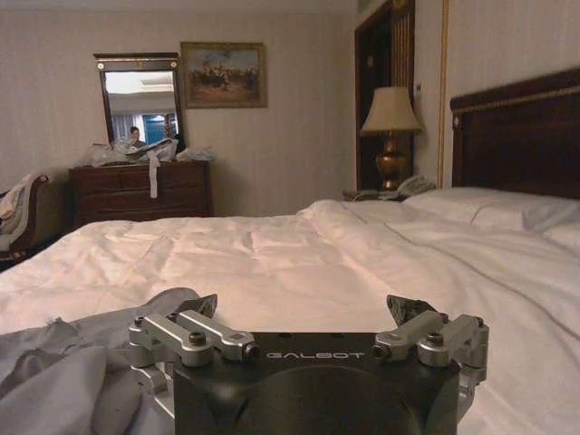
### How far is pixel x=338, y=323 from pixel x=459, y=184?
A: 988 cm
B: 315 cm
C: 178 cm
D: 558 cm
C

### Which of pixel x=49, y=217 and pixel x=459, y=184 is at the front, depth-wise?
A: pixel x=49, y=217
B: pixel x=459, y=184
B

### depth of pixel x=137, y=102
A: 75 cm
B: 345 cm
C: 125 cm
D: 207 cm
B

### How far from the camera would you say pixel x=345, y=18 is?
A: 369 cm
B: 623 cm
A

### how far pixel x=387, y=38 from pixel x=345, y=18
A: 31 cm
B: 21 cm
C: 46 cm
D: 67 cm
D

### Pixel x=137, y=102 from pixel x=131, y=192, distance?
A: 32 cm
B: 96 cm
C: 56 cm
B

